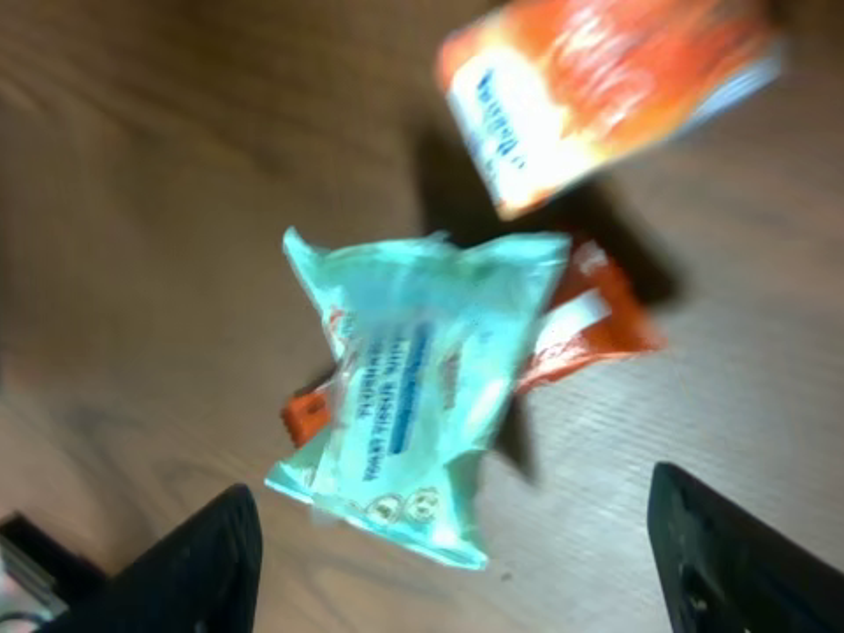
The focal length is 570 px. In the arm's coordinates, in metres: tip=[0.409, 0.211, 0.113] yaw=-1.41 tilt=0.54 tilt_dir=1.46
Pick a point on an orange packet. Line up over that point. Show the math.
Orange packet: pixel (596, 327)
Where the gripper would land: (599, 348)
Gap right in the image: about -0.002 m
Gap up in the image: about 0.006 m
Image right, in the arm's axes = (cos(yaw), sin(yaw)) = (cos(-1.41), sin(-1.41)) = (0.160, -0.987)
Image up, in the arm's axes = (-sin(yaw), cos(yaw)) = (0.987, 0.160)
Move = gap right * image right + gap up * image up = -0.002 * (0.160, -0.987) + 0.006 * (0.987, 0.160) = (0.006, 0.003) m
Goal = tip + move = (0.409, 0.211) + (0.006, 0.003) = (0.415, 0.214) m
Length of the move = sqrt(0.006^2 + 0.003^2) = 0.007 m
Lined up already (within 0.02 m)? 0.007 < 0.02, so yes
